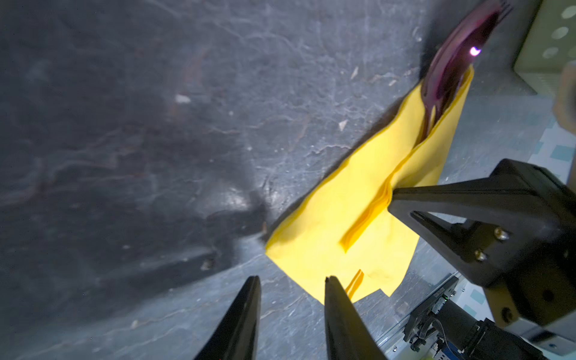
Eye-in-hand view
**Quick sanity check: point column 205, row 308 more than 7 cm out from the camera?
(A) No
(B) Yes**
B

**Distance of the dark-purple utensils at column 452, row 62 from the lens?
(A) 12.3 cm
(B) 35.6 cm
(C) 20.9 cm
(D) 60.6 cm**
A

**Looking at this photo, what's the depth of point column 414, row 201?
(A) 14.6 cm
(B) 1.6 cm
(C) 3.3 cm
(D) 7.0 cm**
A

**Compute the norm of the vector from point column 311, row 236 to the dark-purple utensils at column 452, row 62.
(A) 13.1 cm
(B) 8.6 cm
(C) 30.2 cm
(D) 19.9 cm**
A

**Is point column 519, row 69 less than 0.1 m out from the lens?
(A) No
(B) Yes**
A

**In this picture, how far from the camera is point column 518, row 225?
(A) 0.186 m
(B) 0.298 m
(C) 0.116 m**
C

